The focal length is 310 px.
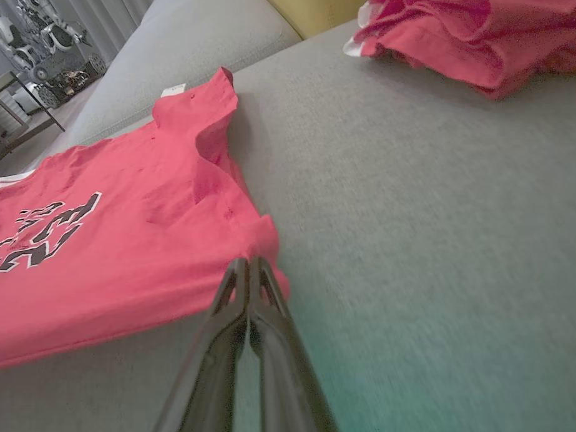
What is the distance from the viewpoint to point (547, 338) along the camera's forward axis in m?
0.124

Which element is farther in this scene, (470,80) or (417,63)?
(417,63)

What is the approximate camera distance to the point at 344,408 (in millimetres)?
128

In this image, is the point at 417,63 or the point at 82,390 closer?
the point at 82,390

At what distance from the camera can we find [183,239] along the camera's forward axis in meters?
0.177

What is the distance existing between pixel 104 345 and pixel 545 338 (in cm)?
22.4

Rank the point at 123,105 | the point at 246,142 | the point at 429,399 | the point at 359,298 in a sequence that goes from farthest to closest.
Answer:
the point at 123,105
the point at 246,142
the point at 359,298
the point at 429,399

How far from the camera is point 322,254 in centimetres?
17.1

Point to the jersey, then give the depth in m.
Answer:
(95, 243), 0.196 m

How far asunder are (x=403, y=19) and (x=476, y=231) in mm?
157

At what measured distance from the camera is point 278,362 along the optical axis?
65mm

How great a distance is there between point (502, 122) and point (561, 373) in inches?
5.38

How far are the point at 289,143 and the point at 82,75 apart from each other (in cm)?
339.6

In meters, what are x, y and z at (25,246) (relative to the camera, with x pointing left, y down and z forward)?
(0.217, 0.024, 0.226)

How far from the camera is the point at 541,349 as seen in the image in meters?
0.123

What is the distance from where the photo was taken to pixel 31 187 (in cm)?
33.6

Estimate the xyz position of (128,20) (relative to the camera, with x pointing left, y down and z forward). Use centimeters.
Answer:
(161.4, -199.3, 307.0)

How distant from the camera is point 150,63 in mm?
675
